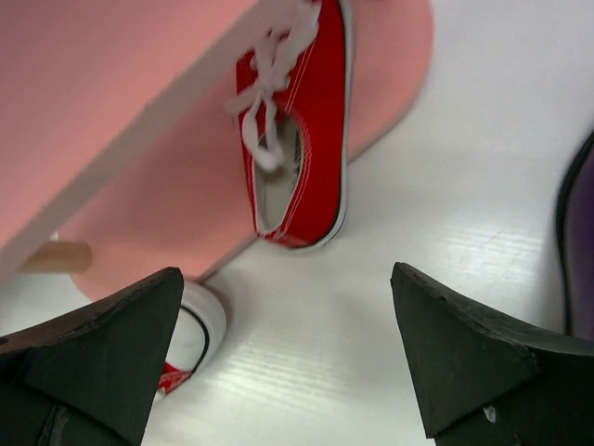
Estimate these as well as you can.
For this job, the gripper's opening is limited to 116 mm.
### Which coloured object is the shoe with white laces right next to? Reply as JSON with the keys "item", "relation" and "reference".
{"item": "shoe with white laces", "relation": "next to", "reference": "pink shelf-like object"}

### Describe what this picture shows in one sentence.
Between two black gripper fingers, a red shoe with white laces rests against a pink, shelf-like object on a whitish surface, with a red and white item at the lower left and a dark purple object at the right edge.

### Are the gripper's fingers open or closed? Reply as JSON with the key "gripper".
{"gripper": "open"}

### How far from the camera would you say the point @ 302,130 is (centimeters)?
21.5 cm.

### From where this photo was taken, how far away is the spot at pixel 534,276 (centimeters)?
25.2 cm.

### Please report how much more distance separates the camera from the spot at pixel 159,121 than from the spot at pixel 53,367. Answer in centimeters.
6.9 cm.

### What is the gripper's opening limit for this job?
The gripper's opening is limited to 116 mm.

